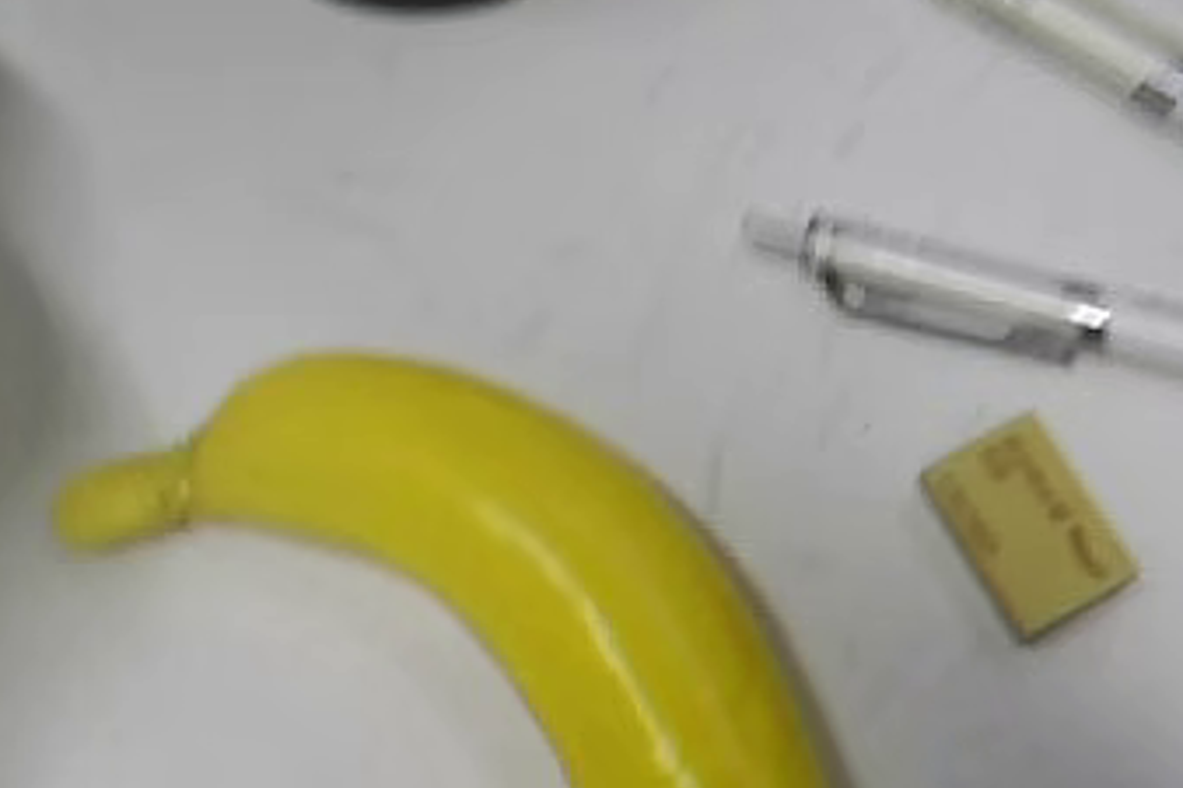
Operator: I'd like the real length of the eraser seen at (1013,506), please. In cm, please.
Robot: 3.1cm.
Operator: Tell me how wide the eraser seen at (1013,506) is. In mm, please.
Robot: 21mm.
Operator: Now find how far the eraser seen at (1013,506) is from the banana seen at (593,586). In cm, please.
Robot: 6.9cm.
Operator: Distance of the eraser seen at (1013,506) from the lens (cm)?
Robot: 26.7cm.
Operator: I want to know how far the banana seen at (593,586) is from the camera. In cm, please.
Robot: 24.0cm.
